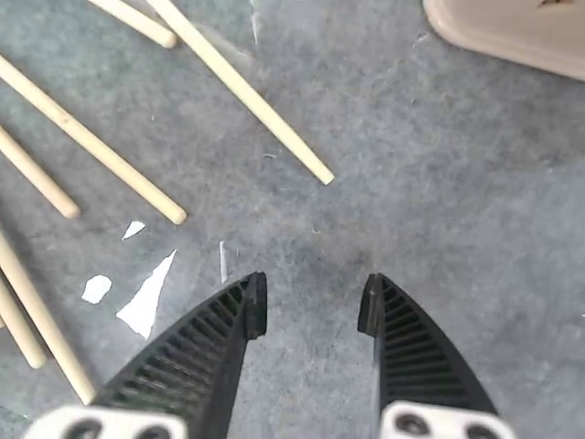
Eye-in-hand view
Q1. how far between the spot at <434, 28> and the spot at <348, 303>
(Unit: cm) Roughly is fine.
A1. 10 cm.

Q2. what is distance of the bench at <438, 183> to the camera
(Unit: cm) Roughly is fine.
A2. 15 cm.

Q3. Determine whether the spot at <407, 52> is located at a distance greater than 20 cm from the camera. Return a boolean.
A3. False

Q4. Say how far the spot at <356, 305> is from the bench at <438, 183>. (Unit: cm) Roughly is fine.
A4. 5 cm.

